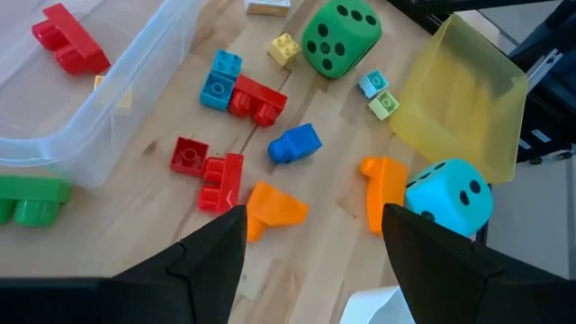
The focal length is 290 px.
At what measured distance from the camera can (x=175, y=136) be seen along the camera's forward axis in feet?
1.052

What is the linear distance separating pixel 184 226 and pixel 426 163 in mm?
356

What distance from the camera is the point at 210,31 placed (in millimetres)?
382

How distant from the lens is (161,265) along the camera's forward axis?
2.45 inches

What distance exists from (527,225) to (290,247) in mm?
2211

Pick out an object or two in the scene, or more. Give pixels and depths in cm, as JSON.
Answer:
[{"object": "green block", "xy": [26, 198], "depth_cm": 23.0}, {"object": "orange blocks", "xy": [274, 209], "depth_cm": 30.1}]

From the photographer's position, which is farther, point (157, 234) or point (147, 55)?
point (157, 234)

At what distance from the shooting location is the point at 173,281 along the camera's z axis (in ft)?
0.182

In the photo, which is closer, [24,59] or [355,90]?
[24,59]

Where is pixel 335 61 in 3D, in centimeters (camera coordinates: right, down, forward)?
(6.1, -14.0, 39.6)

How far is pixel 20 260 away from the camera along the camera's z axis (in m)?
0.240

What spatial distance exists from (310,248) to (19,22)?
0.392 metres

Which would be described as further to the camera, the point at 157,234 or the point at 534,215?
the point at 534,215

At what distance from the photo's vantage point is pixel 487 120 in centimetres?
53.6

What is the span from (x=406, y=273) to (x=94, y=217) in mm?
282

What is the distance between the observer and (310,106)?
40.2 cm

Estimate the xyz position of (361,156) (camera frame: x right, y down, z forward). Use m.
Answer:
(0.099, -0.012, 0.406)

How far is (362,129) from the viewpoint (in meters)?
0.423
